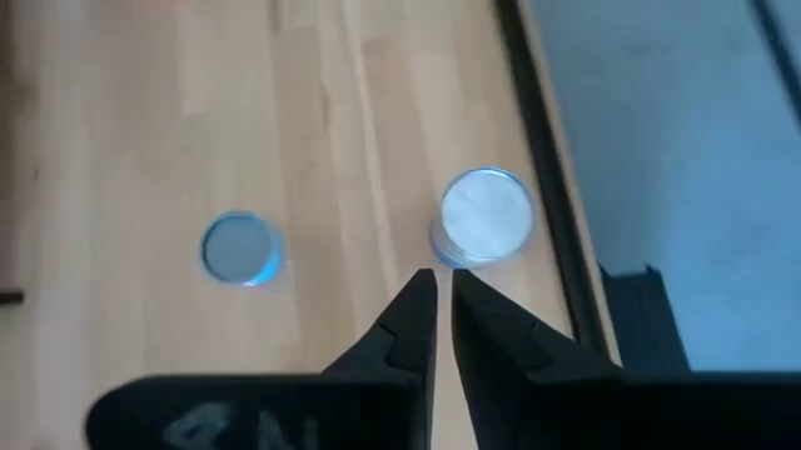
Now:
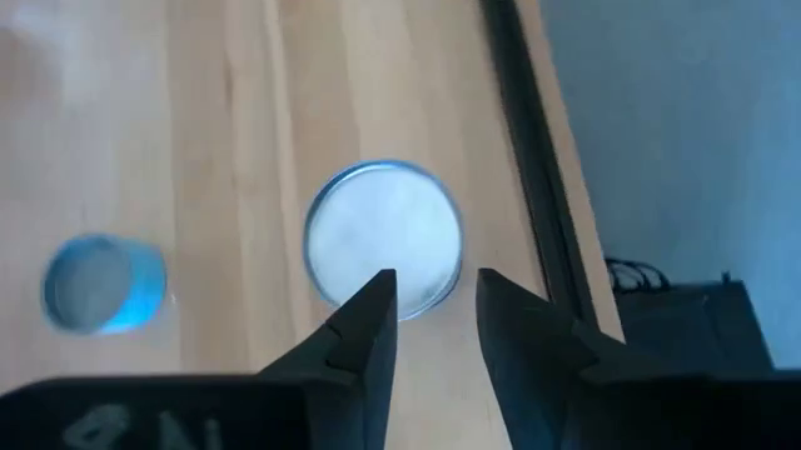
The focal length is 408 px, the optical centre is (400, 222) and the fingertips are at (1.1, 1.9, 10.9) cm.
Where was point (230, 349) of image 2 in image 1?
[338, 305]
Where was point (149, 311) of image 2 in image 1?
[274, 272]
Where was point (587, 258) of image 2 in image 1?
[585, 249]
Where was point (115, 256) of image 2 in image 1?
[255, 227]
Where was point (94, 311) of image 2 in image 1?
[240, 268]
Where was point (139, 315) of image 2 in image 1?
[269, 274]
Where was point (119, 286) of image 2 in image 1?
[258, 250]
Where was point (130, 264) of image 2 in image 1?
[267, 233]
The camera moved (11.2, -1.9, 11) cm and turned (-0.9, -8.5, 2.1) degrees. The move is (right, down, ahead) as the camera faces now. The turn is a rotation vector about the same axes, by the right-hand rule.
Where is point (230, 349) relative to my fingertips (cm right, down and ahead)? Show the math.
In image 1: (338, 305)
Lens distortion: small
With the camera's turn undone = (338, 305) rotated by (0.9, 8.5, -2.1) degrees = (402, 299)
Shift in x = 402 - 230 = 172 px
Pixels from centre = 402 - 400 = 2 px
Depth = (focal length · move right - pixels from centre · move ahead) / shift = (408 · 11.2 - 2 · 11) / 172 = (4569.6 - 22) / 172 = 4547.6 / 172 = 26.4 cm
Right of the camera = (x - centre x) · depth / focal length = (230 - 400) · 26.4 / 408 = -11.0 cm
Down from the camera = (y - centre y) · depth / focal length = (349 - 222) · 26.4 / 408 = 8.2 cm
Offset = (right, down, depth) - fingertips = (-11.0, 8.2, 26.4) - (1.1, 1.9, 10.9) = (-12.1, 6.3, 15.5) cm
Between the fingers? no
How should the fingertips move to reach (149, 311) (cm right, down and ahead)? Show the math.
In image 1: (274, 272)
Lens distortion: small
With the camera's turn undone = (274, 272) rotated by (0.9, 8.5, -2.1) degrees = (340, 267)
Shift in x = 340 - 149 = 191 px
Pixels from centre = 340 - 400 = -60 px
Depth = (focal length · move right - pixels from centre · move ahead) / shift = (408 · 11.2 - (-60) · 11) / 191 = (4569.6 - (-660)) / 191 = 5229.6 / 191 = 27.4 cm
Right of the camera ≈ -17.0 cm
Down from the camera ≈ 6.1 cm
Offset = (right, down, depth) - fingertips = (-17.0, 6.1, 27.4) - (1.1, 1.9, 10.9) = (-18.1, 4.2, 16.5) cm
Between the fingers? no
